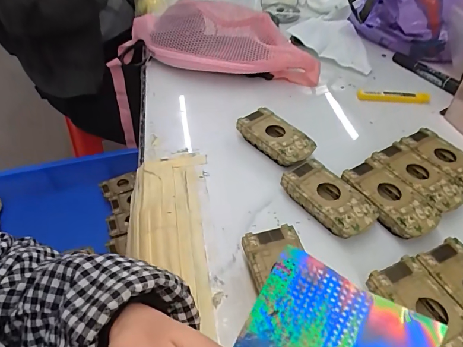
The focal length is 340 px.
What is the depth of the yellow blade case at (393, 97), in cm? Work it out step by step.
Opposite edges: (356, 95), (430, 98)
Physical size ≈ 10.9 cm
Apparent size = √((430 - 356)² + (98 - 95)²) = 74 px
Depth = focal length · physical size / apparent size = 340 · 10.9 / 74 = 50.1 cm
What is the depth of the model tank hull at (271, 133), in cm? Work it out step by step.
Opposite edges: (245, 116), (305, 159)
Physical size ≈ 9.2 cm
Apparent size = √((305 - 245)² + (159 - 116)²) = 74 px
Depth = focal length · physical size / apparent size = 340 · 9.2 / 74 = 42.3 cm
